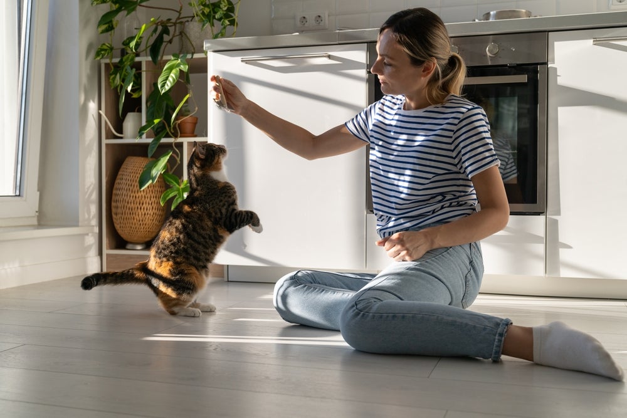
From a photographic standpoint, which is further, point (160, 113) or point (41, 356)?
point (160, 113)

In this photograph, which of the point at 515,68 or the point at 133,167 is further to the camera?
the point at 133,167

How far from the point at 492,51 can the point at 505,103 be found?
21 cm

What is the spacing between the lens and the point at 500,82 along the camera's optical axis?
8.63 feet

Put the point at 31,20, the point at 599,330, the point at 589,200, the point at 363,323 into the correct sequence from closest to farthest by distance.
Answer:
the point at 363,323, the point at 599,330, the point at 589,200, the point at 31,20

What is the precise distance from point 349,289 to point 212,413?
0.91m

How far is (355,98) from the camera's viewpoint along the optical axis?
2.82 metres

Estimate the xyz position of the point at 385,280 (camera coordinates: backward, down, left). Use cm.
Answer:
(-172, 18, -19)

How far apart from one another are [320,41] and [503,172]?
95 cm

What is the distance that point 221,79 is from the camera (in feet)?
6.70

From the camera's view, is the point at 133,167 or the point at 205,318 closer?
the point at 205,318

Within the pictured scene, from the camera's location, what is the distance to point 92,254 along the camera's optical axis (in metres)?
3.52

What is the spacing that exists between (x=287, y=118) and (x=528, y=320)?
1.33 metres

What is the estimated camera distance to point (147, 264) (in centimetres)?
225

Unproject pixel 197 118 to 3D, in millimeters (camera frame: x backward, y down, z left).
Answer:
(-3523, -477, 615)

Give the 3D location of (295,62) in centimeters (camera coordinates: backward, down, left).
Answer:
(-290, -64, 8)

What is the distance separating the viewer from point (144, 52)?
367 cm

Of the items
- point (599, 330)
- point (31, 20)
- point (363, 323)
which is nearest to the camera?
point (363, 323)

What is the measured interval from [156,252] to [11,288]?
42.2 inches

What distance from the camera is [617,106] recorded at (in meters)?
2.52

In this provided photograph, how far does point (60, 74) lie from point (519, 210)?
7.74ft

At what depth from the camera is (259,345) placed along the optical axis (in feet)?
5.89

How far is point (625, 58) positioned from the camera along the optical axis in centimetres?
250
